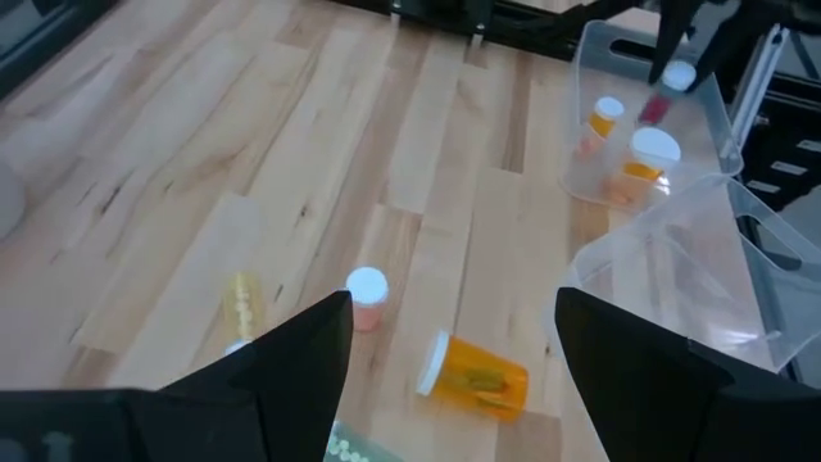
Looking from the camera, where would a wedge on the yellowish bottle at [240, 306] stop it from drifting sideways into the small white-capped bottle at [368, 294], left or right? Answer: Right.
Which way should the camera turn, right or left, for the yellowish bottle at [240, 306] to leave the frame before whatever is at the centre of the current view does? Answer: Right.
